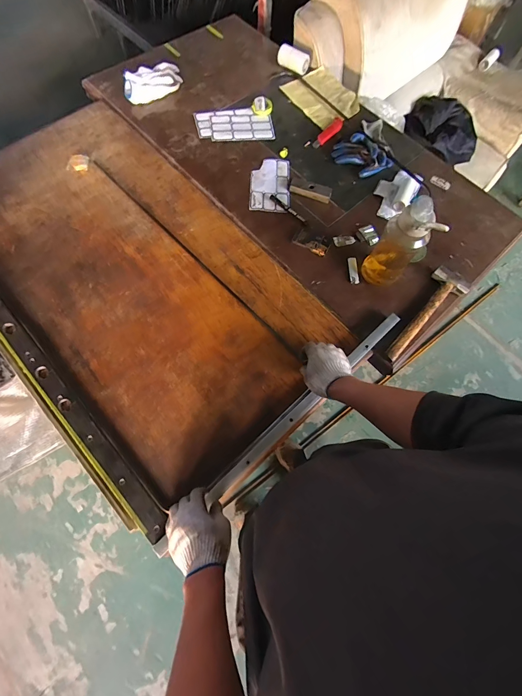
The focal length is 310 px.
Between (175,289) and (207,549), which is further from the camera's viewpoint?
(175,289)

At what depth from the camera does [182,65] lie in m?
1.109

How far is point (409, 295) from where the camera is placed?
86.6 cm

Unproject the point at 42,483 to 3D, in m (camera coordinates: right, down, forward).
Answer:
(-0.931, 0.580, 1.302)

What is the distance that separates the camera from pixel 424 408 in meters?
0.477

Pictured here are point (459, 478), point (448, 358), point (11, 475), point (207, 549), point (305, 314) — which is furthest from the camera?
point (448, 358)

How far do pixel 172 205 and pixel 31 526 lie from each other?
53.98 inches

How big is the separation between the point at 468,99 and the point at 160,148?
5.628ft

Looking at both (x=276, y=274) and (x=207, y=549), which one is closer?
(x=207, y=549)

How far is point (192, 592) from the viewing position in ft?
1.430

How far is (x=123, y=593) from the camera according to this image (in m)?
1.202

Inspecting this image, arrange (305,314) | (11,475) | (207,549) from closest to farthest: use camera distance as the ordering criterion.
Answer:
(207,549), (305,314), (11,475)

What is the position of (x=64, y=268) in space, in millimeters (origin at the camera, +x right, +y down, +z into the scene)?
(-520, -210, 808)

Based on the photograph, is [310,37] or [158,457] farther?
[310,37]

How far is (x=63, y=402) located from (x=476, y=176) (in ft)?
7.257

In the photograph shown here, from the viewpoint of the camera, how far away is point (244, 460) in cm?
66.2

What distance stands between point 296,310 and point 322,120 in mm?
752

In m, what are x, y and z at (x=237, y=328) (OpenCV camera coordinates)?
(-0.060, -0.049, 0.773)

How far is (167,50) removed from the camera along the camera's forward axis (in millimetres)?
1150

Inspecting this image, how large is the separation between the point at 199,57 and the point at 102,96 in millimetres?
404

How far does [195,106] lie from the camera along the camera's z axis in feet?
3.440

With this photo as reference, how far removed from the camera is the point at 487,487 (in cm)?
24.6

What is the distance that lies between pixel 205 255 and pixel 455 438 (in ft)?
2.334
